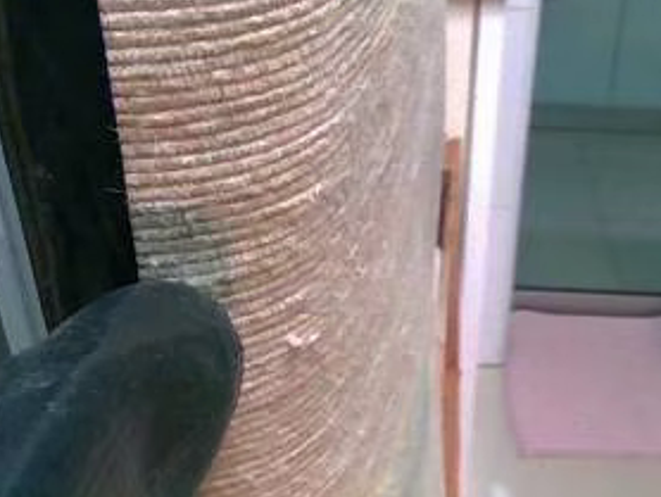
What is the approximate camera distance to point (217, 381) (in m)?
0.098

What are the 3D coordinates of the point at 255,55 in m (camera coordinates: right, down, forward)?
(-0.008, -0.020, 0.101)

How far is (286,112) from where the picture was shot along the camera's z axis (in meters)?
0.106

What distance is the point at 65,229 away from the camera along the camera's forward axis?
0.350ft

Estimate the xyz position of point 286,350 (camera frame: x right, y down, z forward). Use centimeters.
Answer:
(-0.5, 1.2, 11.7)

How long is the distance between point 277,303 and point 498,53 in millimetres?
535

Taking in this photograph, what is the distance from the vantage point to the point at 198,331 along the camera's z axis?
96mm

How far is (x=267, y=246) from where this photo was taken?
0.112m

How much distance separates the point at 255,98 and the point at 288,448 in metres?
0.045

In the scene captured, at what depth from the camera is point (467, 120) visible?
25.22 inches

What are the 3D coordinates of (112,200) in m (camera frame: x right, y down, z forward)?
(-0.022, -0.005, 0.102)

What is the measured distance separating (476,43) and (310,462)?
523mm

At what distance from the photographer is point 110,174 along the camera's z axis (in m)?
0.100

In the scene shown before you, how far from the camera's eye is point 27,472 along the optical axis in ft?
0.217

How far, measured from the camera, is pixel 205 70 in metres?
0.102
